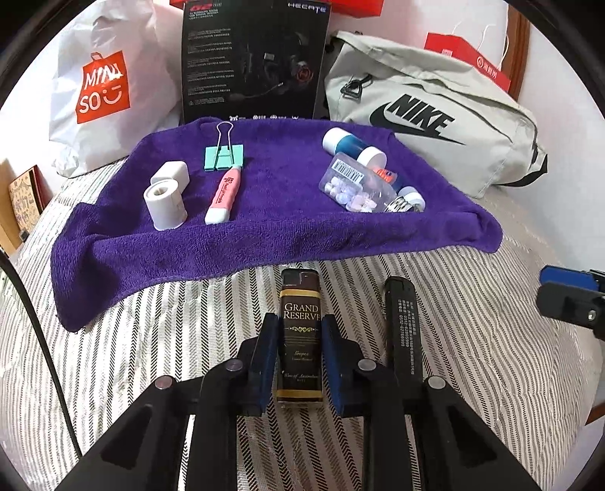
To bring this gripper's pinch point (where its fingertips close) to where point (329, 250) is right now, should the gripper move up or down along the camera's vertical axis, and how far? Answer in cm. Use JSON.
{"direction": "up", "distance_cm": 4.3}

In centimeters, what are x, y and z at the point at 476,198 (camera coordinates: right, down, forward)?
(28.4, -10.2, 28.2)

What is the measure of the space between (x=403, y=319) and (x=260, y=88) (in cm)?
34.9

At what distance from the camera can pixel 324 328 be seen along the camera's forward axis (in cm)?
10.7

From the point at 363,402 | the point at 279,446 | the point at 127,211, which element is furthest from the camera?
the point at 127,211

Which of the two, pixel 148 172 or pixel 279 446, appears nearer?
pixel 279 446

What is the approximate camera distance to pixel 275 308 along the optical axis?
0.14 meters

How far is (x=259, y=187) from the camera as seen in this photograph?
204 mm

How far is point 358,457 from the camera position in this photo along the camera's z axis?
3.20 inches

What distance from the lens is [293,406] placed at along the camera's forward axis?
98mm

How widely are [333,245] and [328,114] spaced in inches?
13.32

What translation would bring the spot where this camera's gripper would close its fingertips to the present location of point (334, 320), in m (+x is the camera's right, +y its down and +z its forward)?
(0.018, -0.006, -0.020)

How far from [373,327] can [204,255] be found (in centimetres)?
10.9

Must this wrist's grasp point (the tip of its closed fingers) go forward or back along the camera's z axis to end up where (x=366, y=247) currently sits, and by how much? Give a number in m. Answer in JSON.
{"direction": "forward", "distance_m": 0.028}

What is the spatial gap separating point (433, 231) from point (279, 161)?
0.17m

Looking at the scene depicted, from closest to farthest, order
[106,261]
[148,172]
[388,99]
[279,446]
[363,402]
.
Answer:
1. [363,402]
2. [279,446]
3. [106,261]
4. [148,172]
5. [388,99]

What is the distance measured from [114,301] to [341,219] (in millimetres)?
160

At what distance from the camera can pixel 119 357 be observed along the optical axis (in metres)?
0.10

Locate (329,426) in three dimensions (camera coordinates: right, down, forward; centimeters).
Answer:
(1.5, 8.1, 9.4)

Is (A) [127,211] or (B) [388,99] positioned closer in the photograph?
(A) [127,211]

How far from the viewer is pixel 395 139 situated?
268 mm

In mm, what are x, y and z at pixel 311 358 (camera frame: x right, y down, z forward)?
(6, 48, 108)

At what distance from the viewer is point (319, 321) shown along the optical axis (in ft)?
0.39

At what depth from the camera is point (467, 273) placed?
6.75 inches

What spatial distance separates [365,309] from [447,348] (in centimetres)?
6.5

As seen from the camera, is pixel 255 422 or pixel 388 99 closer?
pixel 255 422

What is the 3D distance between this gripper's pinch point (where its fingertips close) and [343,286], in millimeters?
40
